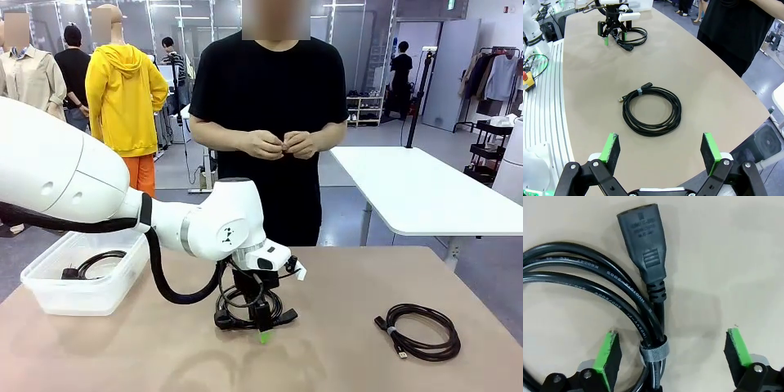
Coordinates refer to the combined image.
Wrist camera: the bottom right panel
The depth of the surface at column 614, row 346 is 5.2 inches.
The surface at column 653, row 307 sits 5.4 inches from the camera.
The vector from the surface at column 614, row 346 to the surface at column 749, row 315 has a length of 4.2 inches.
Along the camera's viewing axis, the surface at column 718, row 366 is 6.7 inches out.
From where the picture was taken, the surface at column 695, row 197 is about 4.9 inches away.
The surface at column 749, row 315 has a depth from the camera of 6.2 inches.
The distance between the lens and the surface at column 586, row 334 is 5.8 inches.
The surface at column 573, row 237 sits 4.9 inches from the camera.
